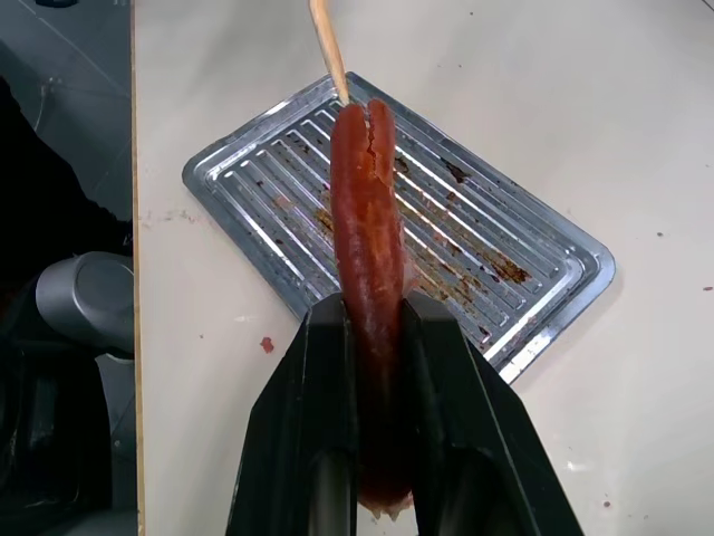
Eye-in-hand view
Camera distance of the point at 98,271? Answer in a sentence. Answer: The range from the camera to the point at 98,271 is 39.4 centimeters.
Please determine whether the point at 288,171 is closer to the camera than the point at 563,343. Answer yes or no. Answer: No
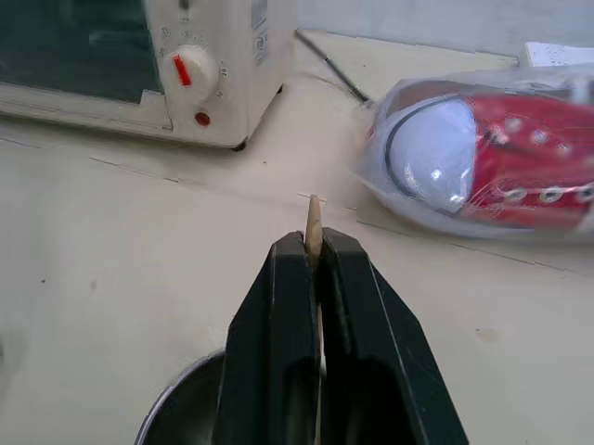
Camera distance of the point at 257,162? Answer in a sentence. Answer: The range from the camera to the point at 257,162 is 33.4 centimeters.
